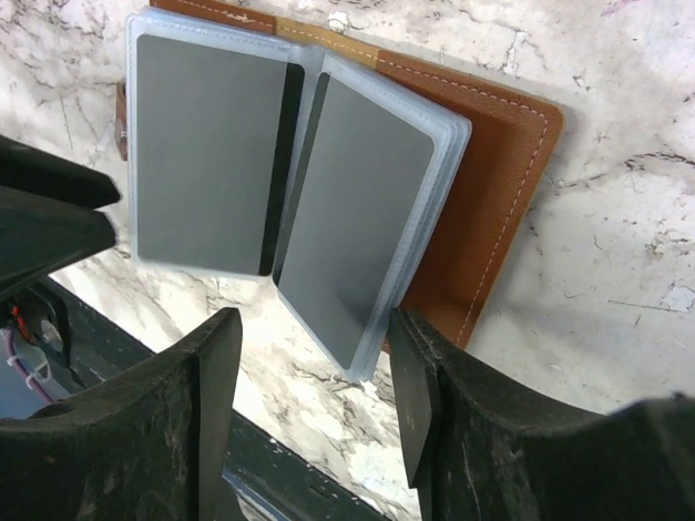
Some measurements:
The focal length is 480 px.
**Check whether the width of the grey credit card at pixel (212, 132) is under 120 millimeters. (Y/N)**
Y

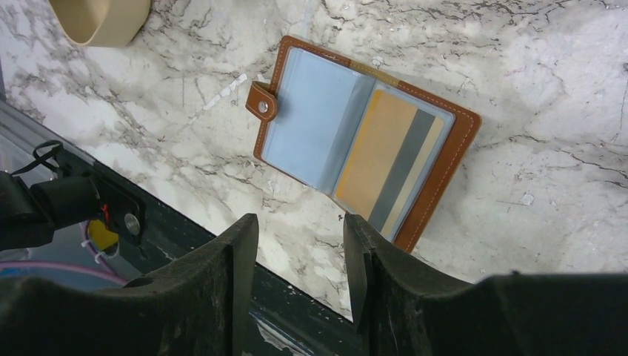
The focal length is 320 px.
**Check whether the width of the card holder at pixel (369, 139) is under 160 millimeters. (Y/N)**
Y

